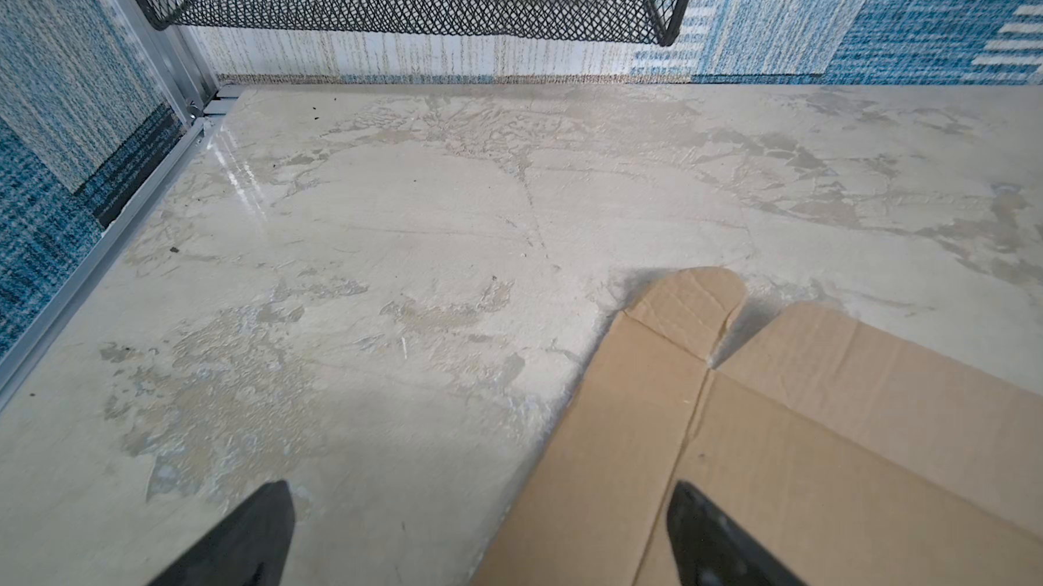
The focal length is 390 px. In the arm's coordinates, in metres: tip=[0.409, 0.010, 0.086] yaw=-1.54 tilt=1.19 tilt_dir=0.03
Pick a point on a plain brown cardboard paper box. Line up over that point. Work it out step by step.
Plain brown cardboard paper box: at (880, 461)
Where the gripper would land: (474, 559)
Offset right in the image: about 0.173 m
Offset up in the image: about 0.031 m
Image right, in the arm's axes = (cos(yaw), sin(yaw)) = (cos(-1.54), sin(-1.54)) = (0.031, -1.000)
Image up, in the arm's axes = (-sin(yaw), cos(yaw)) = (1.000, 0.031)
Move = offset right * image right + offset up * image up = 0.173 * (0.031, -1.000) + 0.031 * (1.000, 0.031) = (0.036, -0.172) m
Target = tip + move = (0.409, 0.010) + (0.036, -0.172) = (0.445, -0.162) m
Length of the move = sqrt(0.036^2 + (-0.172)^2) = 0.176 m
Lined up before the move (within 0.02 m)? 0.176 >= 0.02, so no
